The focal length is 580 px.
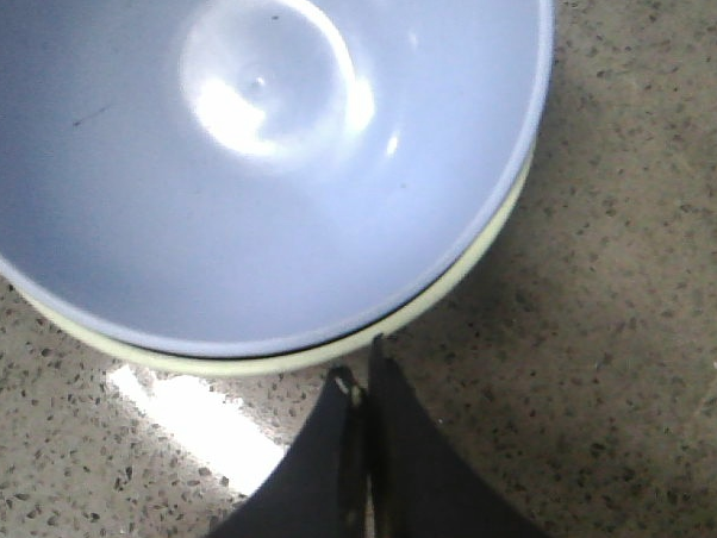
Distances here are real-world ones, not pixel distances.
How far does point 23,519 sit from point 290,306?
0.355ft

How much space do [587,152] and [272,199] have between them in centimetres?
10.2

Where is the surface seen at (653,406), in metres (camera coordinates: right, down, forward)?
(0.084, 0.039, 0.170)

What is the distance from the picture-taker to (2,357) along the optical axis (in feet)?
0.59

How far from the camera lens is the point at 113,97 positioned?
0.534 ft

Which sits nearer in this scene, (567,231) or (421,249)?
(421,249)

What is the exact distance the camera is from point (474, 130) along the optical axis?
5.38 inches

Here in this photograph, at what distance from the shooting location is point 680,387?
0.561 feet

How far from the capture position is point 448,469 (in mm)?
78

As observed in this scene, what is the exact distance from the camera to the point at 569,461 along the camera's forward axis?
0.17 meters

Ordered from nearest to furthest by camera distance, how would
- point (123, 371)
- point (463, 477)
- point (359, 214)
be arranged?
1. point (463, 477)
2. point (359, 214)
3. point (123, 371)

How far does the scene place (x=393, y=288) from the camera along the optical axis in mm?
124

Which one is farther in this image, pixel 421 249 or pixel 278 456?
pixel 278 456

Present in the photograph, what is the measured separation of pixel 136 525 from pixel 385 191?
117 millimetres

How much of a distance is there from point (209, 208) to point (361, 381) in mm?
82

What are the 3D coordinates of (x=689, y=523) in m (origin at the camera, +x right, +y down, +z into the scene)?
(0.089, 0.069, 0.163)

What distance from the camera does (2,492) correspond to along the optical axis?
6.77 inches

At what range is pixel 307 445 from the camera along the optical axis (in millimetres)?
85

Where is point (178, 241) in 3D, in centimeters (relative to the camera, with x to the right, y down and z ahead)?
(-4.7, -0.7, 15.4)

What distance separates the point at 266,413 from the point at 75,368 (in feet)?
0.20

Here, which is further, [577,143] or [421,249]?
[577,143]

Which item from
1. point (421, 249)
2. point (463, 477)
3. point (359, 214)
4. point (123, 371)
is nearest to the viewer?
point (463, 477)
